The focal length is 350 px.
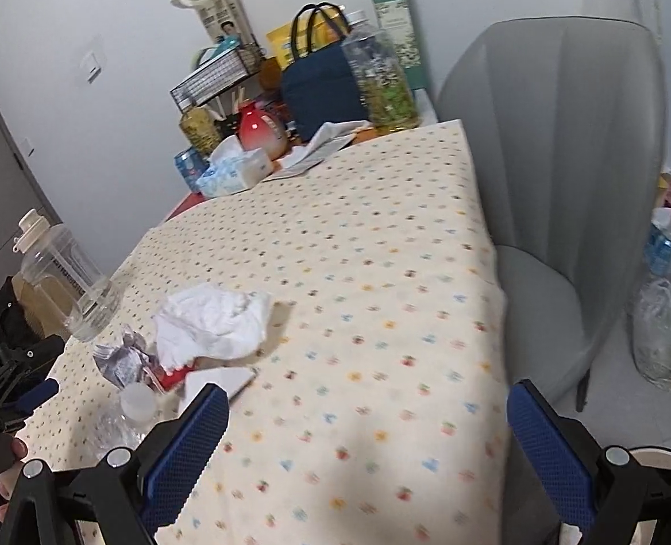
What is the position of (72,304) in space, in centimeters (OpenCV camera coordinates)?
(-42.7, 4.6, 45.3)

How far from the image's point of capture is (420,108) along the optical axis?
2.208ft

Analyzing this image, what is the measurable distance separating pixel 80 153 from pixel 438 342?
1694mm

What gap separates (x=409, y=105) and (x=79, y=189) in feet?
5.26

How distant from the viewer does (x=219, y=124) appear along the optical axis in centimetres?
88.6

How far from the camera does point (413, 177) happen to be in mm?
422

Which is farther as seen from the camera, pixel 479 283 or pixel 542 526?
pixel 542 526

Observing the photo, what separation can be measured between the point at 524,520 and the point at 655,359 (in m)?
0.54

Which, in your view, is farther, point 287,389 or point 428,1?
point 428,1

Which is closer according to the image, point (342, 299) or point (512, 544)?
point (342, 299)

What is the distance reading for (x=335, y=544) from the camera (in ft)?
0.49

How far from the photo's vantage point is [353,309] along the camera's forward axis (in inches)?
11.23

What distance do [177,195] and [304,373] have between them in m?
1.25

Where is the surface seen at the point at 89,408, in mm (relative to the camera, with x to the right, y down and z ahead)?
(-309, 162, 335)

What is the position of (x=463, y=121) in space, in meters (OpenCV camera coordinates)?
(0.244, -0.297, 0.612)

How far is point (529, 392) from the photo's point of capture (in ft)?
0.29

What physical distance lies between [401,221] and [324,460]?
0.24m

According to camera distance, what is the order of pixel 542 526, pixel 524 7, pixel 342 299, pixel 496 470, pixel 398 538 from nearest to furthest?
pixel 398 538, pixel 496 470, pixel 342 299, pixel 542 526, pixel 524 7

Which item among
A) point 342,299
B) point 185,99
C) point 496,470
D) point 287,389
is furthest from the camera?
point 185,99

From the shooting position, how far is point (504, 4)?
665 mm

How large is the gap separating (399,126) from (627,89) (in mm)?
385

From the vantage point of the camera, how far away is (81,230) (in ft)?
5.06

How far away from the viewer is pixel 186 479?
2.99 inches
